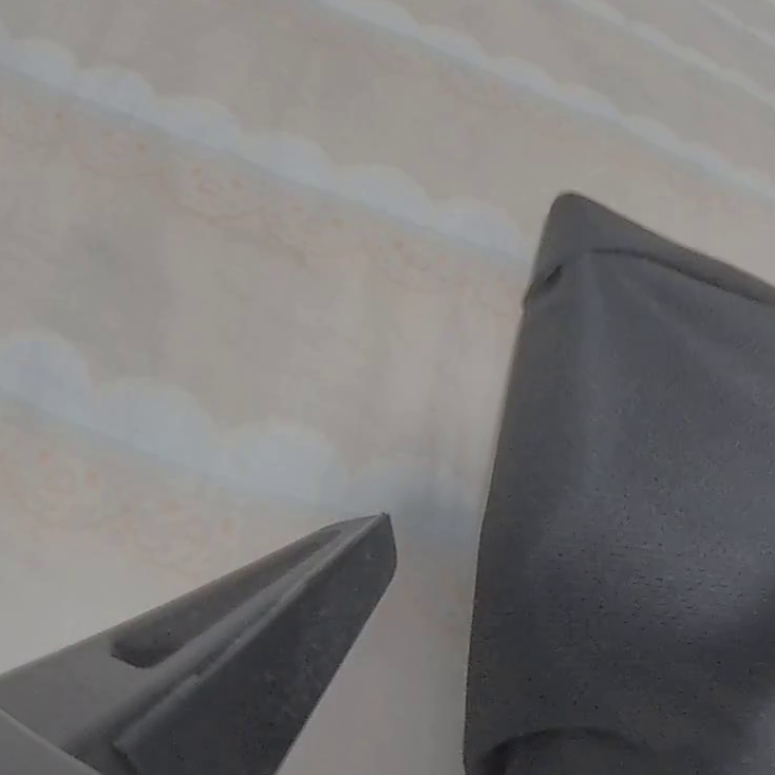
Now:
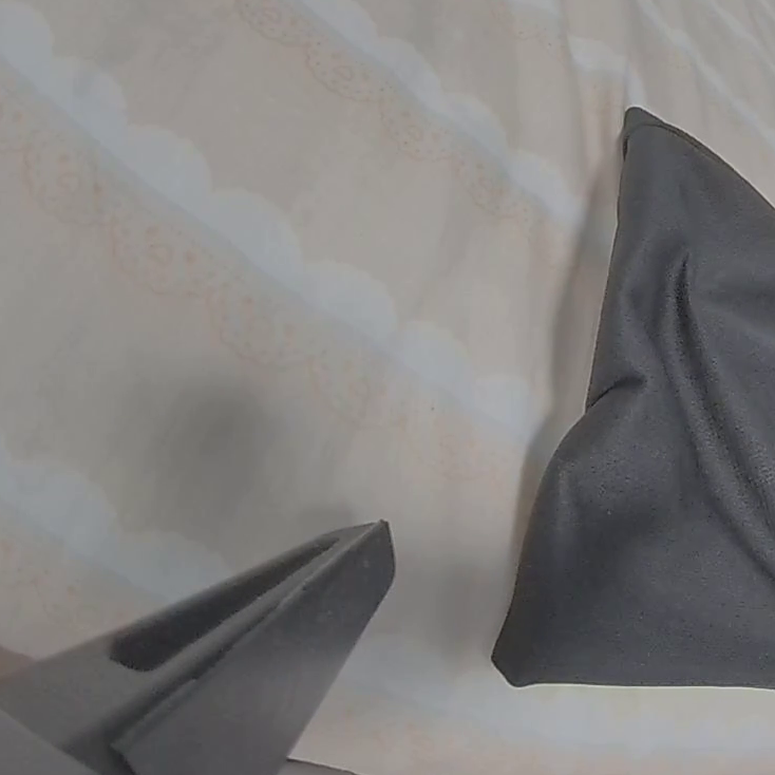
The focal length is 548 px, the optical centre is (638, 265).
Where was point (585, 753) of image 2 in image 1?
out of view
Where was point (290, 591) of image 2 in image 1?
on the gripper
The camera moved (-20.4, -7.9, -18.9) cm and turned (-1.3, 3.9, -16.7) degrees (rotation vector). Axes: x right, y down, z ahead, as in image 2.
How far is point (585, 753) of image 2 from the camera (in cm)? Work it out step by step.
In image 1: out of view, so can't triangulate
Estimated depth ≈ 13.3 cm
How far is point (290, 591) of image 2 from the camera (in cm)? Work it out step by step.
In image 1: it moves with the camera, so can't triangulate
Estimated depth ≈ 6.3 cm
